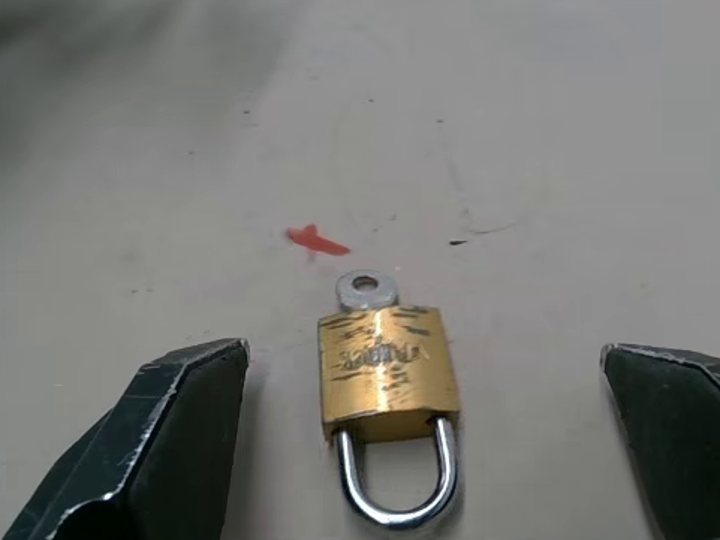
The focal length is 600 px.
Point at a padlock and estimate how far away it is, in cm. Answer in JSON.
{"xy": [386, 380], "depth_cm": 10.3}
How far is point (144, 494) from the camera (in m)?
0.061
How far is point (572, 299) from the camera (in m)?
0.127
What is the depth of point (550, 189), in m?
0.149
